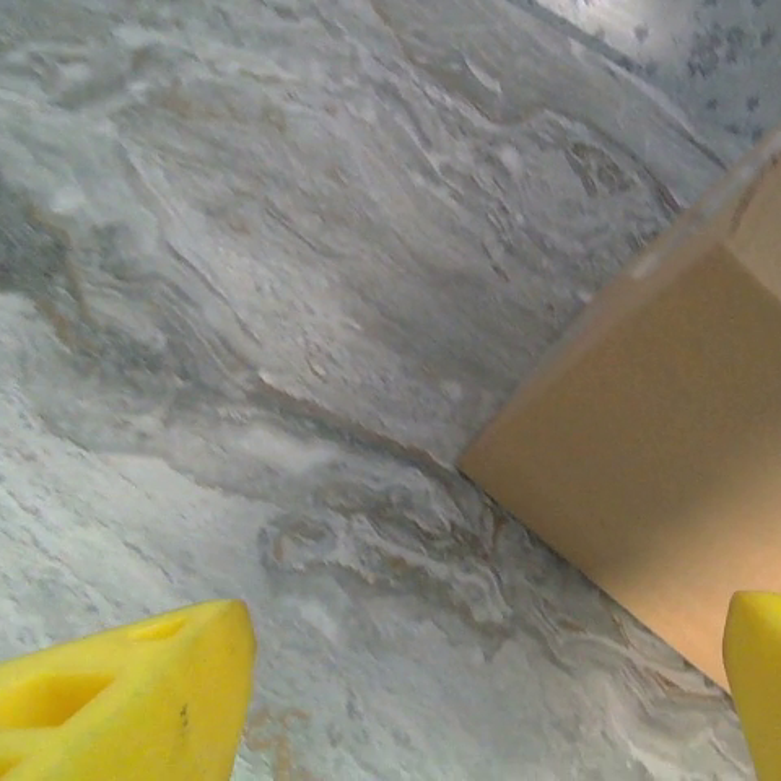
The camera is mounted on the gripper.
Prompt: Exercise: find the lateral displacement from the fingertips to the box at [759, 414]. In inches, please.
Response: About 2.9 inches to the right, I think.

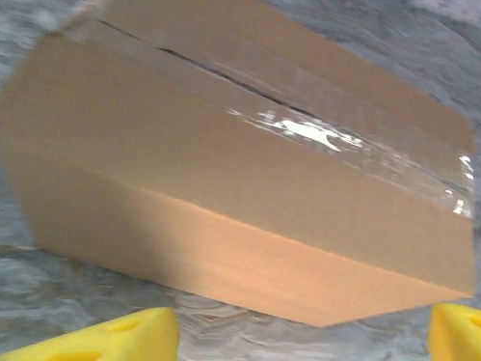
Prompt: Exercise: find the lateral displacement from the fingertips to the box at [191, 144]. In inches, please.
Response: About 1.8 inches to the left, I think.

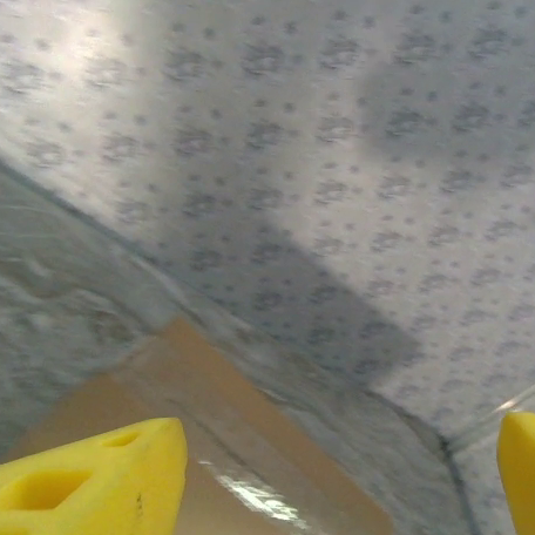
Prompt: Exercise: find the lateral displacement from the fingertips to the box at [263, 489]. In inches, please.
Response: About 1.8 inches to the left, I think.

